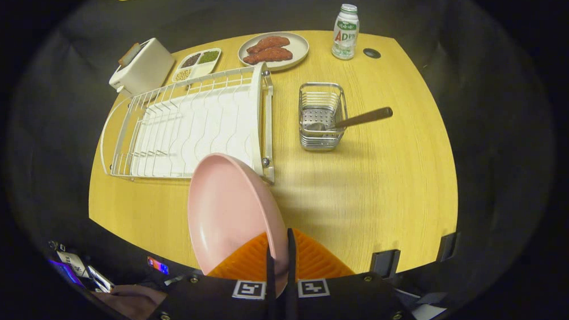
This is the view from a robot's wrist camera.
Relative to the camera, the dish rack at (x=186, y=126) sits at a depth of 15.3 inches.
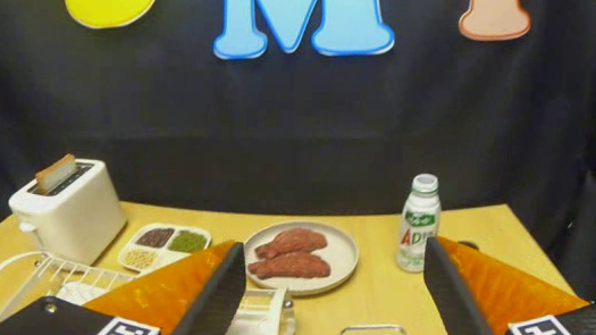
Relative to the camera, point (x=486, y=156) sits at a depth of 27.2 inches.
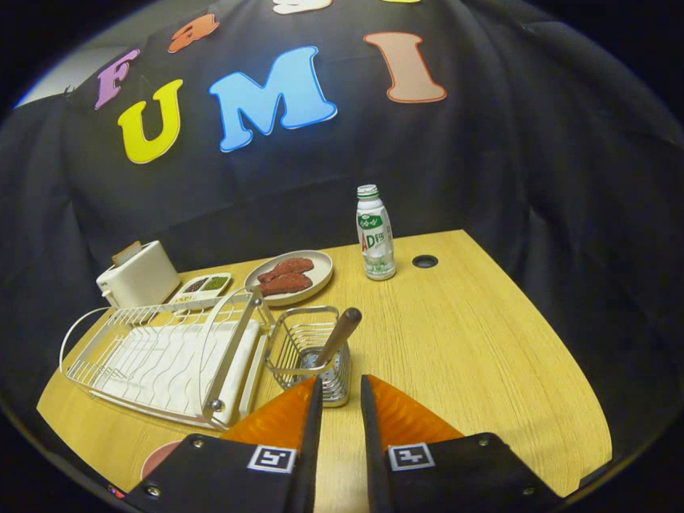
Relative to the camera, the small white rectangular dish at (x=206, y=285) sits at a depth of 23.5 inches.
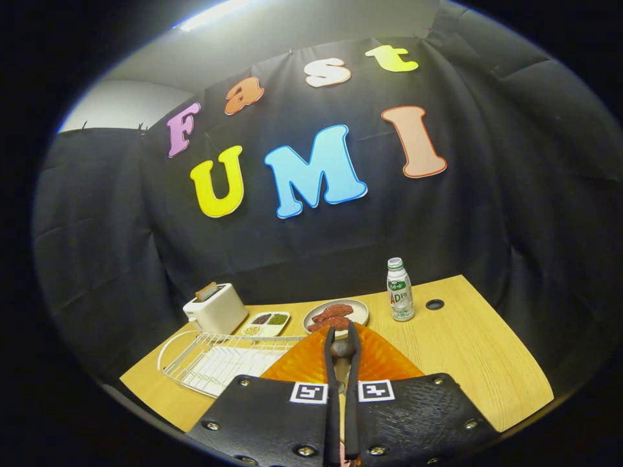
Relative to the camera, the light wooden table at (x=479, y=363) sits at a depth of 8.8 inches.
